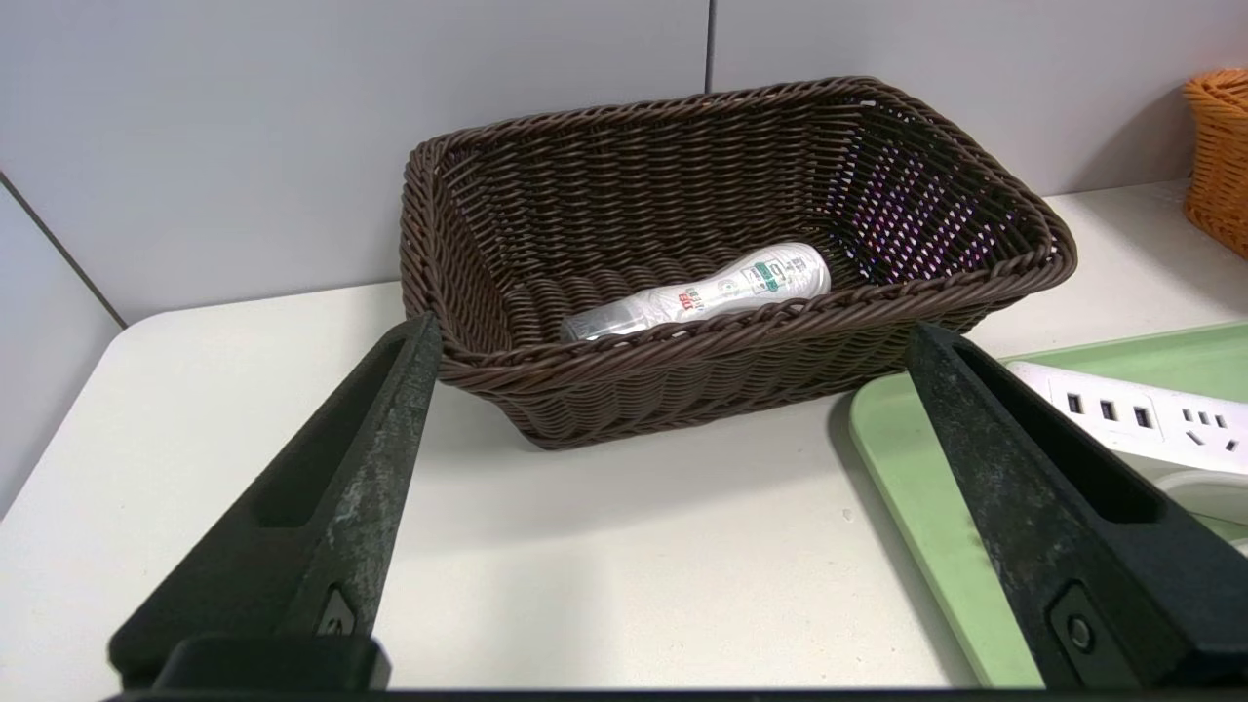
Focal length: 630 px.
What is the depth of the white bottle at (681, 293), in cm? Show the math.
Actual size ≈ 14.7 cm
Endpoints: (565, 317), (825, 264)
Size in the image = √((825 − 565)² + (317 − 264)²) = 265 px
Distance = focal length × actual size / size in the image = 630 × 14.7 / 265 = 34.9 cm
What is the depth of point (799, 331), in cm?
25.1
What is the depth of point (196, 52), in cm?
32.0
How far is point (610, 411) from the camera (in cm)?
30.4
